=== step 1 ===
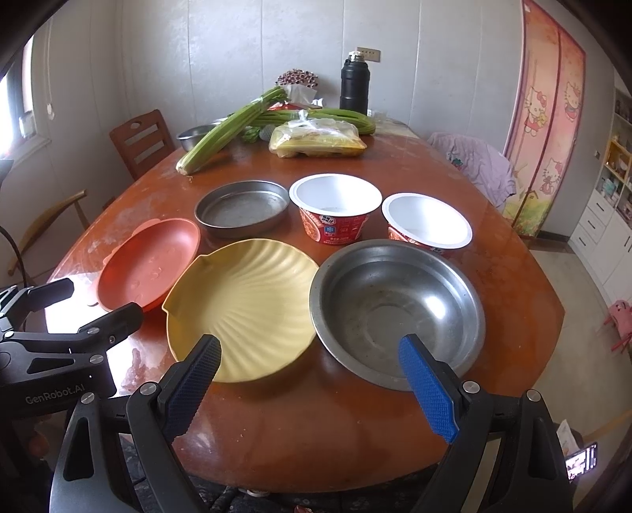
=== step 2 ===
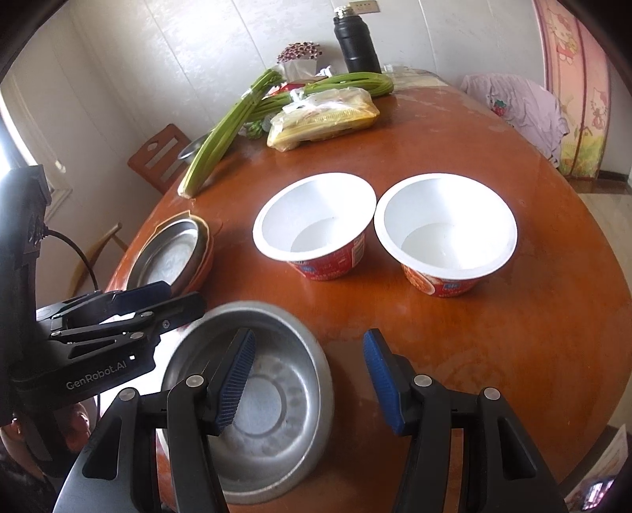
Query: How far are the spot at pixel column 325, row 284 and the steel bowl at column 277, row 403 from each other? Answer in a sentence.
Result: The segment joining the spot at pixel column 325, row 284 and the steel bowl at column 277, row 403 has a length of 4.3 inches.
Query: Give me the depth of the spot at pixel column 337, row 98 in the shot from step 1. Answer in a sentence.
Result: The depth of the spot at pixel column 337, row 98 in the shot from step 1 is 39.8 inches.
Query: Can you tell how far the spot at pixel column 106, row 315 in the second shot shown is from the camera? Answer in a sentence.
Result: The z-distance from the camera to the spot at pixel column 106, row 315 in the second shot shown is 5.3 inches.
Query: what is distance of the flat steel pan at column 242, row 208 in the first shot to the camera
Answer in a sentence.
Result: The distance from the camera to the flat steel pan at column 242, row 208 in the first shot is 13.6 inches.
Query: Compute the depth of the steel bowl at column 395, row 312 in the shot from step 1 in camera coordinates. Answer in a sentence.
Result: The camera depth at the steel bowl at column 395, row 312 in the shot from step 1 is 8.5 inches.
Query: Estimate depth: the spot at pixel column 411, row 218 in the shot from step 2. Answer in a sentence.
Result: Measured from the camera, the spot at pixel column 411, row 218 in the shot from step 2 is 7.8 inches away.
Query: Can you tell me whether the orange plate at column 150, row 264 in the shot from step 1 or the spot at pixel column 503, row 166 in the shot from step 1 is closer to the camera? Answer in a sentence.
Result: Comparing how far the orange plate at column 150, row 264 in the shot from step 1 and the spot at pixel column 503, row 166 in the shot from step 1 are from the camera, the nearer is the orange plate at column 150, row 264 in the shot from step 1.
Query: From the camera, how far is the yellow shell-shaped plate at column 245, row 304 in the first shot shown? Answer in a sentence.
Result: Judging by eye, the yellow shell-shaped plate at column 245, row 304 in the first shot shown is 8.6 inches from the camera.
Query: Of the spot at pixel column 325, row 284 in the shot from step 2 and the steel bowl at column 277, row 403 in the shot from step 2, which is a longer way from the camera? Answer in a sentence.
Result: Between the steel bowl at column 277, row 403 in the shot from step 2 and the spot at pixel column 325, row 284 in the shot from step 2, the one that lies farther from the camera is the spot at pixel column 325, row 284 in the shot from step 2.
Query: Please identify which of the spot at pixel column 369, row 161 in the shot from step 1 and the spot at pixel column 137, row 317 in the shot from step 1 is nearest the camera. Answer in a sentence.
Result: Weighing the spot at pixel column 369, row 161 in the shot from step 1 against the spot at pixel column 137, row 317 in the shot from step 1 for camera distance, the nearer is the spot at pixel column 137, row 317 in the shot from step 1.
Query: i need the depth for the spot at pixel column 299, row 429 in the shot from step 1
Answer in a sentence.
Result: The range from the camera to the spot at pixel column 299, row 429 in the shot from step 1 is 5.8 inches.
